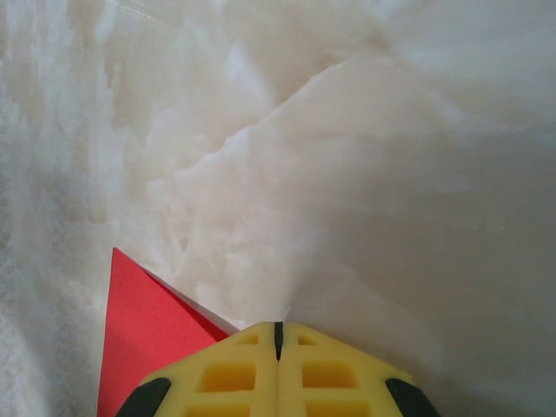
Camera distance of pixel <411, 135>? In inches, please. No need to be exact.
The depth is 3 in.
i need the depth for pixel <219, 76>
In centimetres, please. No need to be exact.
11 cm or so.
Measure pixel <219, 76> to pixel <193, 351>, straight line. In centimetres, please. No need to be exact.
Estimated: 9 cm.
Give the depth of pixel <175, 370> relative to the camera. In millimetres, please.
The camera is 67 mm from pixel <175, 370>.
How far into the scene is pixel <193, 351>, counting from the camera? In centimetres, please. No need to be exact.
I'd estimate 12 cm.
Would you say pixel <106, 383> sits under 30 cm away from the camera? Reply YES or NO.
YES
